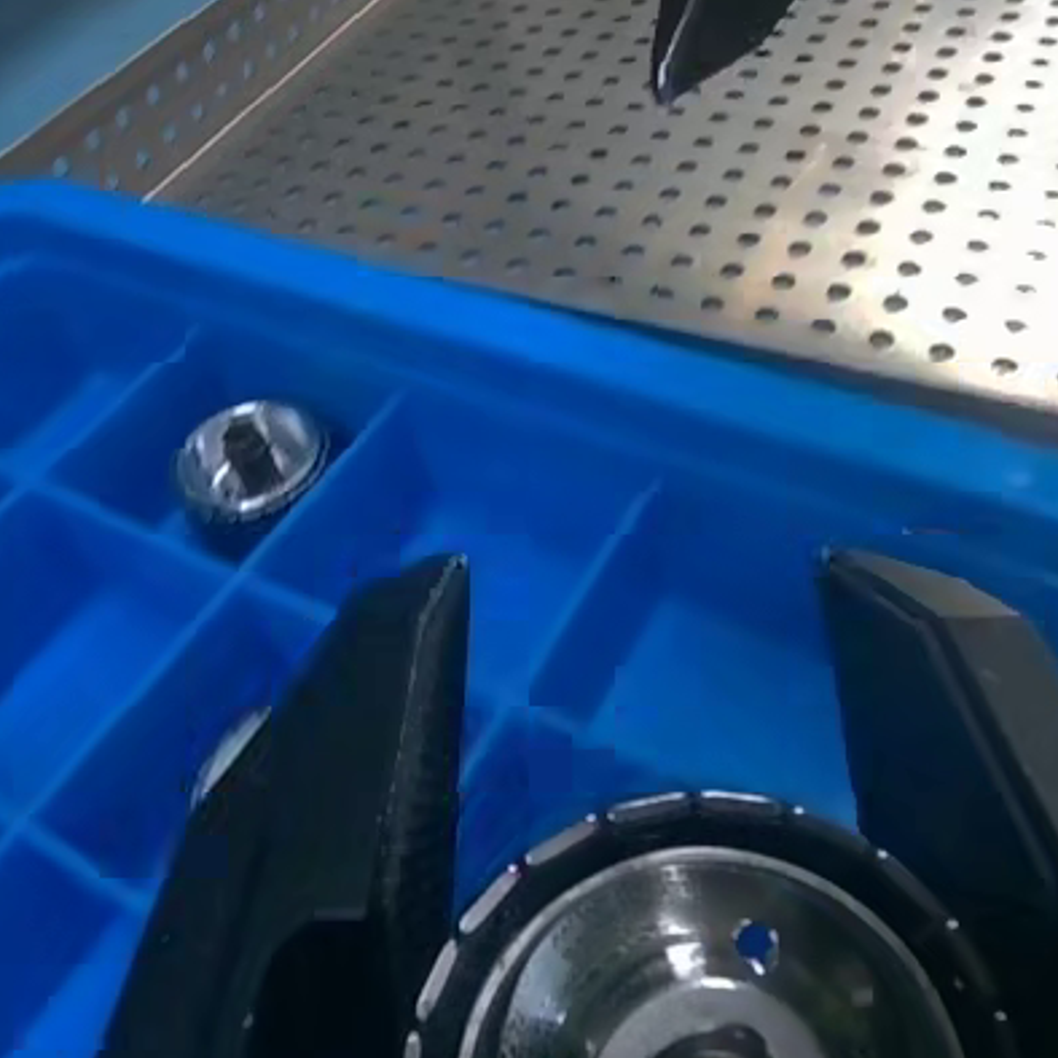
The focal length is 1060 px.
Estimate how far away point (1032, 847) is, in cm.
6.4
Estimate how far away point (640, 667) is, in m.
0.184
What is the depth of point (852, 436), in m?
0.154
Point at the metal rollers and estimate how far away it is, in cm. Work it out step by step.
Position in the image: (704, 976)
Edge pixels: (436, 962), (978, 962)
Span in the image = 978 - 436 = 542 px
Physical span ≈ 3.5 cm
Distance = focal length · physical span / span in the image = 1060 · 3.5 / 542 = 6.8 cm
